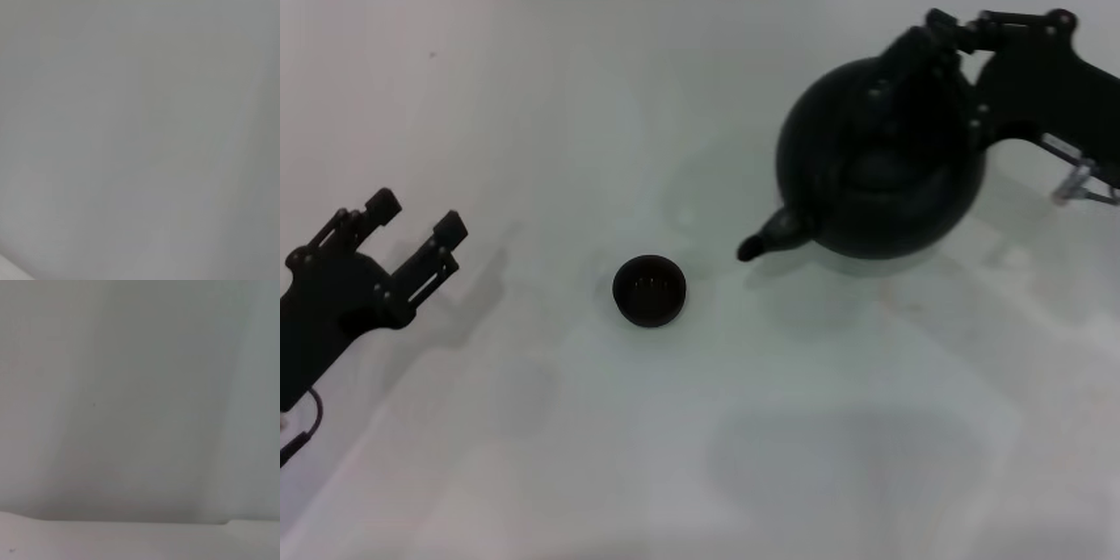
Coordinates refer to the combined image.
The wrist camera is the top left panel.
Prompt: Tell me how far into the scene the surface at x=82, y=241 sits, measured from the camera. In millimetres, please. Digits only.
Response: 695

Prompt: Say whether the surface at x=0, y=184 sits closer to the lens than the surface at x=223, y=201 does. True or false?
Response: False.

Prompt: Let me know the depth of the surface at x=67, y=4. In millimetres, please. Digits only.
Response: 747

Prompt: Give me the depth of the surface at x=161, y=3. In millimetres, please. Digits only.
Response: 640

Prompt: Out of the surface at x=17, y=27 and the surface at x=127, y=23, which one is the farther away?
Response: surface at x=17, y=27

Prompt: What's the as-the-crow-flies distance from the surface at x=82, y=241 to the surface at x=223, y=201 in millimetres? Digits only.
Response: 183

